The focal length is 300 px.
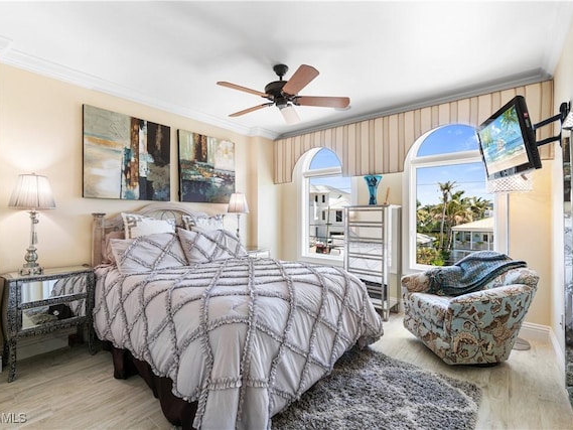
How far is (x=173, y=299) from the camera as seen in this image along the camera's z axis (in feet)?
6.27

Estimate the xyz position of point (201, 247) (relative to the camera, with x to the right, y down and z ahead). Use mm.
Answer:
(-889, 337, 3102)

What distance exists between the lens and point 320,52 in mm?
2634

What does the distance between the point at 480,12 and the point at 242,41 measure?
5.78 ft

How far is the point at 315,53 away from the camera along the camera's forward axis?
2646 mm

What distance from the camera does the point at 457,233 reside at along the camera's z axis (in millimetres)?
3842

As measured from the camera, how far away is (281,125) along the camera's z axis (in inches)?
184

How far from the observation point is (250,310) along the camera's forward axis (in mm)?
1699

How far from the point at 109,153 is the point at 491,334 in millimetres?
3987

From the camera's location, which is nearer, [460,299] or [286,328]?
[286,328]

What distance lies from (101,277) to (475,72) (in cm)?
410

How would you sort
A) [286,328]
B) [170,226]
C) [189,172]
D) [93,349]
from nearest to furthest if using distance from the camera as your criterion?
[286,328]
[93,349]
[170,226]
[189,172]

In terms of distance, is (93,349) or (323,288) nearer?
(323,288)

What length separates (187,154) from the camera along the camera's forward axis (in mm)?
3956

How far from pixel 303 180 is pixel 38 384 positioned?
13.7ft

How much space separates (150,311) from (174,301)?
10.4 inches

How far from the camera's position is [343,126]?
435cm

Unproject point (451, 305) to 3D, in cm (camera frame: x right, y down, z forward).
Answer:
(133, 73, 245)

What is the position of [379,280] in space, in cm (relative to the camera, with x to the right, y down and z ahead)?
(116, 83, 381)

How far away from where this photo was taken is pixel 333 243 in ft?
16.3

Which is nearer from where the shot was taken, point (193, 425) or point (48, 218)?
point (193, 425)

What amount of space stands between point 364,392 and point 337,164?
342 centimetres

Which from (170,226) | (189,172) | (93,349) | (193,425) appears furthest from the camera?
(189,172)
